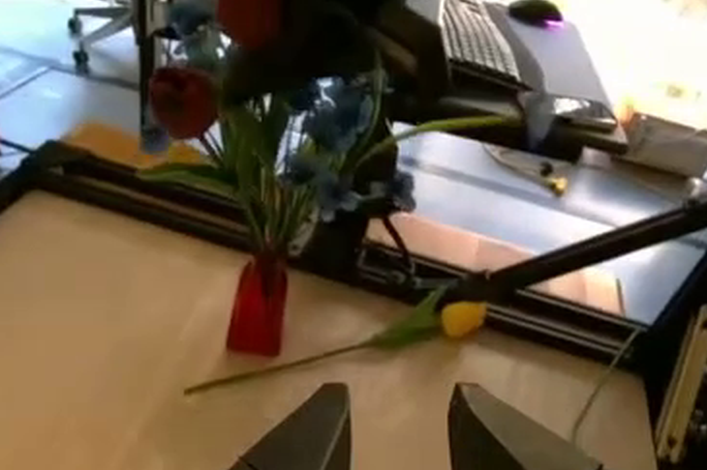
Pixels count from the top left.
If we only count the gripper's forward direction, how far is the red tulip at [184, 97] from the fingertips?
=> 10.4 inches ahead.
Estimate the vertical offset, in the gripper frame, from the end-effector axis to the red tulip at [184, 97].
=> It's 1.8 inches up in the gripper's frame.
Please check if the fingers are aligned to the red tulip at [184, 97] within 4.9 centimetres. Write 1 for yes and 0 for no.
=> 0
